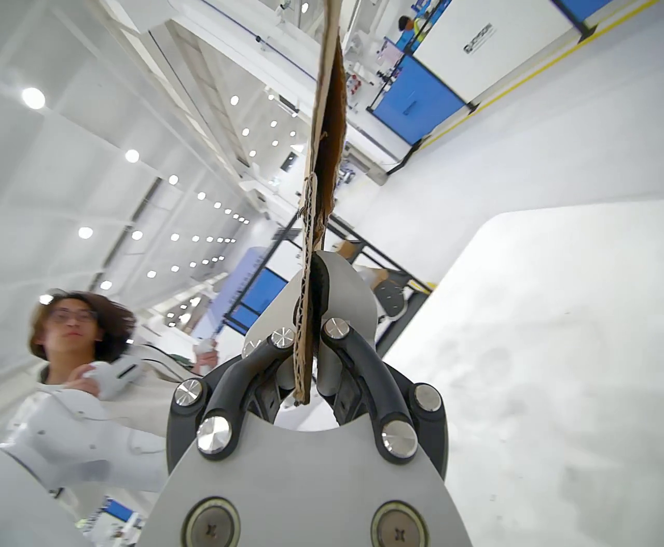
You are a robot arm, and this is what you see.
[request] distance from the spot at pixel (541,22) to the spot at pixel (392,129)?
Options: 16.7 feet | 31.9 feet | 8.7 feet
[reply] 8.7 feet
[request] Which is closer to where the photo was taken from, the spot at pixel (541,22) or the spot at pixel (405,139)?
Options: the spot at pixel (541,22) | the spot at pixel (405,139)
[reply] the spot at pixel (541,22)
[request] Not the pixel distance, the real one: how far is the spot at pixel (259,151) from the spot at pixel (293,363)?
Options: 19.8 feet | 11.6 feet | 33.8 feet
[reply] 19.8 feet
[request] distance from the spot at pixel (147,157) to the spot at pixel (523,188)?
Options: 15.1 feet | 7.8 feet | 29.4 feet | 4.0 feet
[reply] 15.1 feet
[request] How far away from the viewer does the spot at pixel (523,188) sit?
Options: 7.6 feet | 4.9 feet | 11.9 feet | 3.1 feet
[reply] 4.9 feet
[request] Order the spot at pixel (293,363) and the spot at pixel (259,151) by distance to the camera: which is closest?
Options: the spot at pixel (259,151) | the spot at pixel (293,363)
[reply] the spot at pixel (293,363)
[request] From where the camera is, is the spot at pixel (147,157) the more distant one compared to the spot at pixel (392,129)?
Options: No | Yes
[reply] No
